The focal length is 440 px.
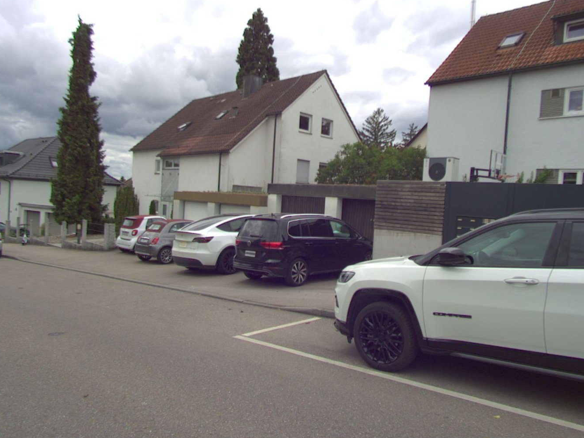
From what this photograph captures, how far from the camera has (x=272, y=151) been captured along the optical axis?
2442 centimetres

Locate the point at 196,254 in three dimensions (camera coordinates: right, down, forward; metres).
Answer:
(-2.53, 0.90, 11.64)

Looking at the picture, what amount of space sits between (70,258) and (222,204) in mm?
6308

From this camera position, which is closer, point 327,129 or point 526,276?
point 526,276

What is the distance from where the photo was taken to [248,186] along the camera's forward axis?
24.3 metres

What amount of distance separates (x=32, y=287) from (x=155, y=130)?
2592cm

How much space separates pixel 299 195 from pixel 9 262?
37.7 feet

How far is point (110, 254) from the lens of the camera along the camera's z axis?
715 inches

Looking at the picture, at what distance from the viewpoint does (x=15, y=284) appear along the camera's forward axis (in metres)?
10.6

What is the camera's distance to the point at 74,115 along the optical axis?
25512 millimetres

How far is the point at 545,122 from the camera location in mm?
15550

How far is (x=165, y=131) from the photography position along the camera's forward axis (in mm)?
32363

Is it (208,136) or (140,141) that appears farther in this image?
(140,141)

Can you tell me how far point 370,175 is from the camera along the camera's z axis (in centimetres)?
1979

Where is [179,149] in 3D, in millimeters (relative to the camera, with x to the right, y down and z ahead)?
(-6931, -4164, 26923)

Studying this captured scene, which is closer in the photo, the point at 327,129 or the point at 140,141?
the point at 327,129

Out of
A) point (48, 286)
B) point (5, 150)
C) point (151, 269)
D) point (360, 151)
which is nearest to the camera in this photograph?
point (48, 286)

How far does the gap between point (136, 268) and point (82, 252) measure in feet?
23.6

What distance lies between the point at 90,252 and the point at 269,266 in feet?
41.1

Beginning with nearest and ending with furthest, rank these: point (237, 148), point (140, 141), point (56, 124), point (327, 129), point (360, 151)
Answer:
point (360, 151), point (237, 148), point (56, 124), point (327, 129), point (140, 141)

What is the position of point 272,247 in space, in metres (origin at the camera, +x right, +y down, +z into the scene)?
(-0.43, 0.61, 9.74)

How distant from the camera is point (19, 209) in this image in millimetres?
37770

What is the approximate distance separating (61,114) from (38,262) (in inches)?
509
